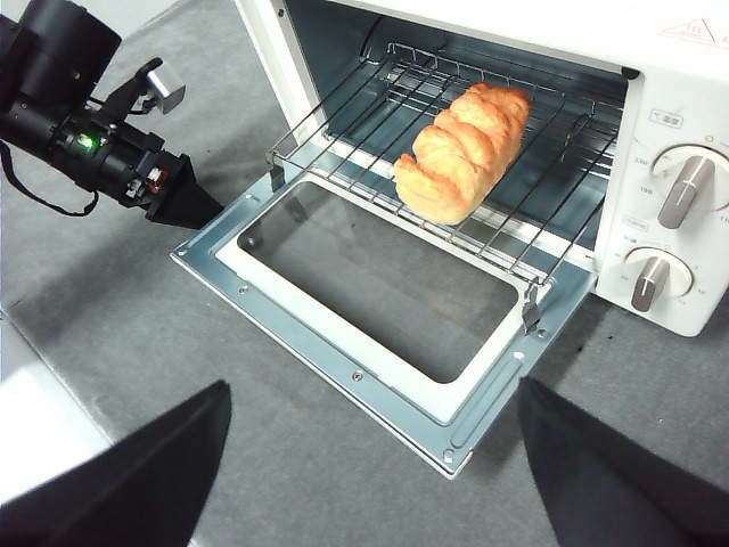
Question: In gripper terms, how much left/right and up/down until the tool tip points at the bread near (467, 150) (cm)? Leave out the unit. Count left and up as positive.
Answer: (-5.9, 2.6)

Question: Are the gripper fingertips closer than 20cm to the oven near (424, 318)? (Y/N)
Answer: N

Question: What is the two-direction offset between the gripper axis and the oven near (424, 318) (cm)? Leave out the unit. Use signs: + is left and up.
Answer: (-4.0, -10.9)

